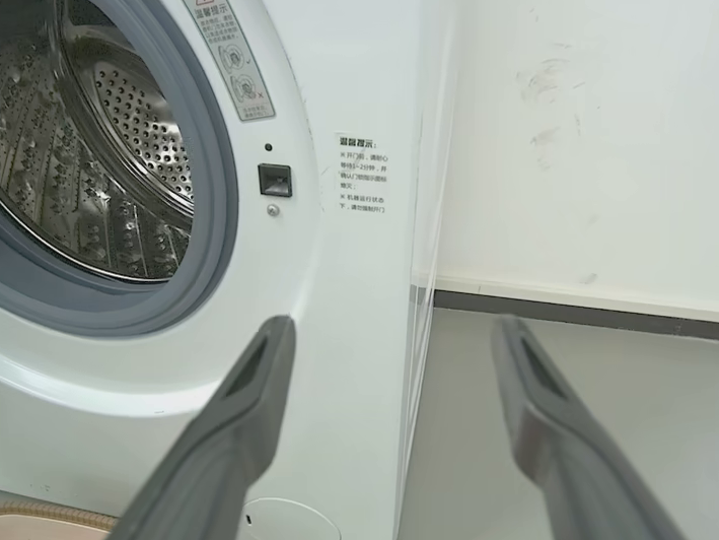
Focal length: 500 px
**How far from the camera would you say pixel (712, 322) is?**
About 91.5 cm

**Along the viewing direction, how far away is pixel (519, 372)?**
About 9.2 cm

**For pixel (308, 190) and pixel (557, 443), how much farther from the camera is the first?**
About 26.5 cm

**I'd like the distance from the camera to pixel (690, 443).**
About 73.1 cm

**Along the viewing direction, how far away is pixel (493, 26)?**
About 77.3 cm

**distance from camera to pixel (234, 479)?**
About 7.5 cm

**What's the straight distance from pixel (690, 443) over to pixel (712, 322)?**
About 30.0 cm

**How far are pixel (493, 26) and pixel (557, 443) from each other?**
About 82.1 cm

